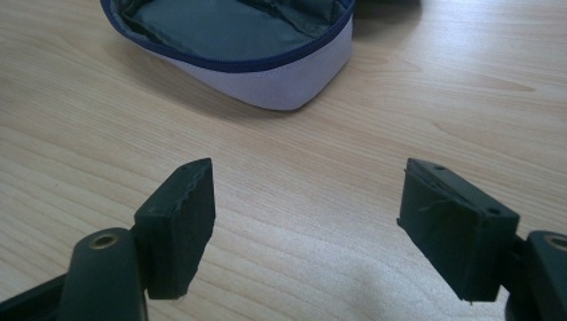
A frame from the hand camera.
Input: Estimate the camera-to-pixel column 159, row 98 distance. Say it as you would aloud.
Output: Twenty-three centimetres.
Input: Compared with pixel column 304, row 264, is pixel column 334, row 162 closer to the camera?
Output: No.
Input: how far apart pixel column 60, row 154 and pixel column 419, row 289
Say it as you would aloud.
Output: Twenty-four centimetres.
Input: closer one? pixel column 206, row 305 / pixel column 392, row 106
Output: Pixel column 206, row 305.
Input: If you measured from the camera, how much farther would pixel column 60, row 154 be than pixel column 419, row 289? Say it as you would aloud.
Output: Seven centimetres.
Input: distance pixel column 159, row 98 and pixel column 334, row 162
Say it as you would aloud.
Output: Fifteen centimetres.
